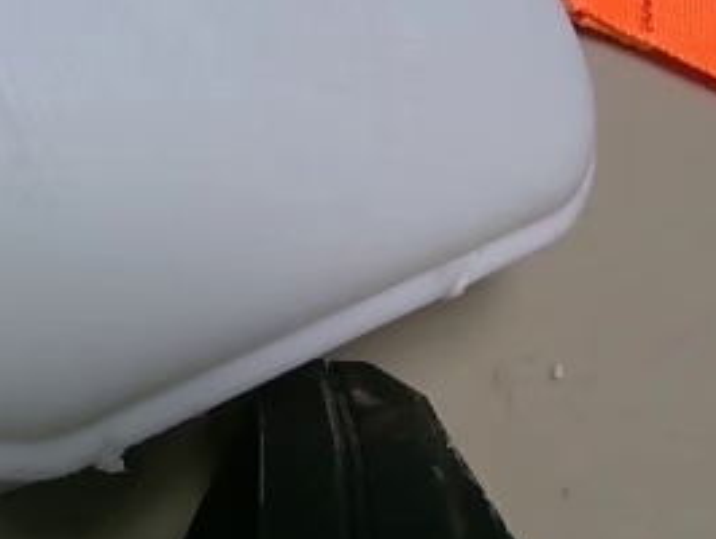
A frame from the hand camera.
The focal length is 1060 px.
Question: From the camera's point of view, which is nearer: the surface at (380, 98) or the surface at (679, 467)?
Answer: The surface at (380, 98).

Question: How far are the surface at (679, 467) and the surface at (82, 273) from each other? Measure in meters.
Answer: ~0.102 m.

Question: What distance separates the surface at (620, 60) from the camera? Measure in meters.
Answer: ~0.169 m.

Question: Which is more close to camera, the surface at (407, 6) or the surface at (706, 287)?
Answer: The surface at (407, 6).

Question: Work out how far the surface at (82, 273) is from the camera's viewpoint. Measure in meters.
Answer: ~0.082 m.

Question: Is it more than 0.08 m from the camera to the surface at (370, 57)?
Answer: Yes.

